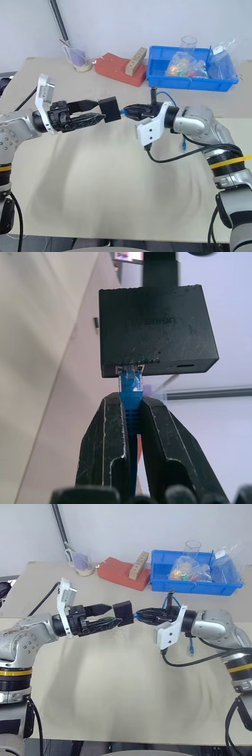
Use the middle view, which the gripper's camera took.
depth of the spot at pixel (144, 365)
roughly 10.0 centimeters

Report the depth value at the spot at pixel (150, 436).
roughly 7.0 centimeters

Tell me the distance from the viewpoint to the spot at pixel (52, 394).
roughly 24.4 centimeters

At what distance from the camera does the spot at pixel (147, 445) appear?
roughly 7.5 centimeters

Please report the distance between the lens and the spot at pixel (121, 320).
roughly 10.2 centimeters

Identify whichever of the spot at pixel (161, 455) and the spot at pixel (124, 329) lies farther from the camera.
the spot at pixel (124, 329)

